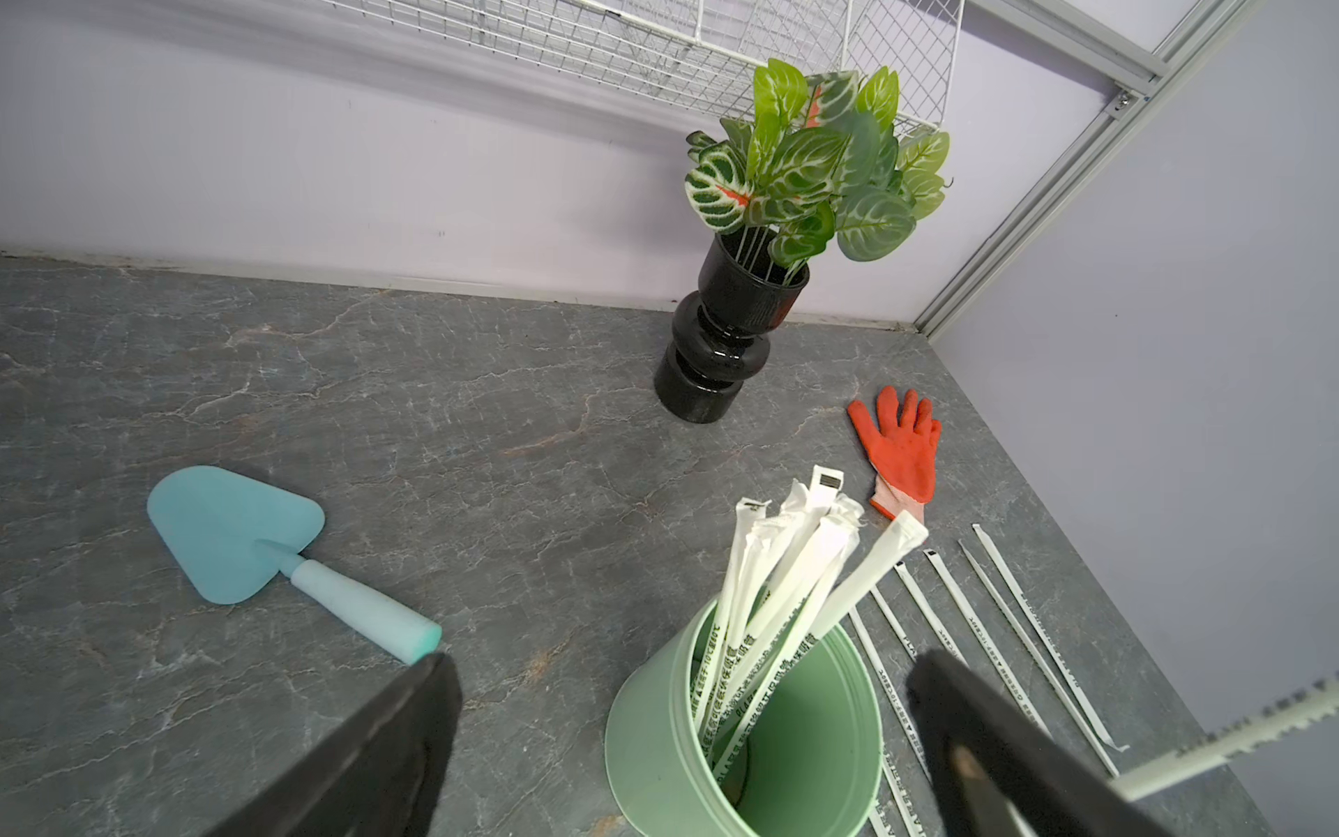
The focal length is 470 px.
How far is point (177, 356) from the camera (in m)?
0.373
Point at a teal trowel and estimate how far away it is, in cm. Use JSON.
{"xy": [234, 527], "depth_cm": 31.4}
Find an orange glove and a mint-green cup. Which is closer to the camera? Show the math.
Orange glove: at (899, 443), depth ≈ 59.8 cm
Mint-green cup: at (816, 742), depth ≈ 26.1 cm
Compare the depths: 26.1 < 59.8
Closer to the camera: mint-green cup
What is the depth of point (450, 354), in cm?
46.1
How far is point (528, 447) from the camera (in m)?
0.431
